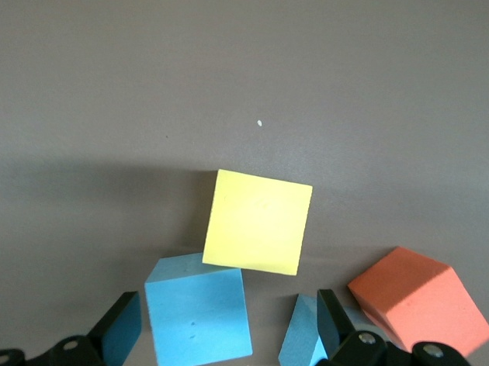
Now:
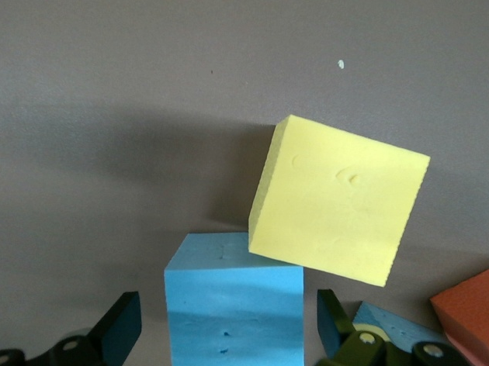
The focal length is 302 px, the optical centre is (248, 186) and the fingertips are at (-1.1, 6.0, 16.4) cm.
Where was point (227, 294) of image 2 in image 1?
[191, 294]
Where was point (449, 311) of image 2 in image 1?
[357, 291]
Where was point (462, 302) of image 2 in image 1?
[366, 283]
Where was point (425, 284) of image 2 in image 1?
[342, 274]
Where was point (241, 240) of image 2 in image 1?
[200, 258]
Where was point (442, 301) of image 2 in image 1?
[354, 285]
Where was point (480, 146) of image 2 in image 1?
[363, 170]
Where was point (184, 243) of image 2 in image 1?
[158, 265]
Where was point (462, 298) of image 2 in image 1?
[366, 280]
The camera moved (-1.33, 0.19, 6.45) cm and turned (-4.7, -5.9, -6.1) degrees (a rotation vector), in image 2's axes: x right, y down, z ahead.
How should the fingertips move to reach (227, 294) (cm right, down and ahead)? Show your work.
Match in image 1: (191, 294)
Lens distortion: small
With the camera's turn undone = (191, 294) rotated by (4.7, 5.9, 6.1) degrees = (214, 261)
Parallax in y = 261 - 294 = -33 px
Pixels from centre = 261 - 186 = 75 px
Depth = (focal length · move down - pixels from centre · move ahead) / parallax = (302 · 0.19 - 75 · 6.45) / (-33) = (57.38 - 483.75) / (-33) = -426.37 / (-33) = 12.9 cm
Right of the camera = (x - centre x) · depth / focal length = (227 - 248) · 12.9 / 302 = -0.9 cm
Down from the camera = (y - centre y) · depth / focal length = (294 - 186) · 12.9 / 302 = 4.6 cm
From the fingertips = (right, down, depth) - fingertips = (-0.9, 4.6, 12.9) - (-1.1, 6.0, 16.4) = (0.2, -1.4, -3.5) cm
Between the fingers? maybe
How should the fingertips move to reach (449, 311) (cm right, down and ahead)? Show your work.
Match in image 1: (357, 291)
Lens distortion: small
With the camera's turn undone = (357, 291) rotated by (4.7, 5.9, 6.1) degrees = (379, 280)
Parallax in x = 379 - 449 = -70 px
Pixels from centre = 379 - 248 = 131 px
Depth = (focal length · move right - pixels from centre · move ahead) / parallax = (302 · (-1.33) - 131 · 6.45) / (-70) = (-401.66 - 844.95) / (-70) = -1246.61 / (-70) = 17.8 cm
Right of the camera ≈ 12.0 cm
Down from the camera ≈ 7.5 cm
From the fingertips = (right, down, depth) - fingertips = (12.0, 7.5, 17.8) - (-1.1, 6.0, 16.4) = (13.1, 1.5, 1.4) cm
Between the fingers? no
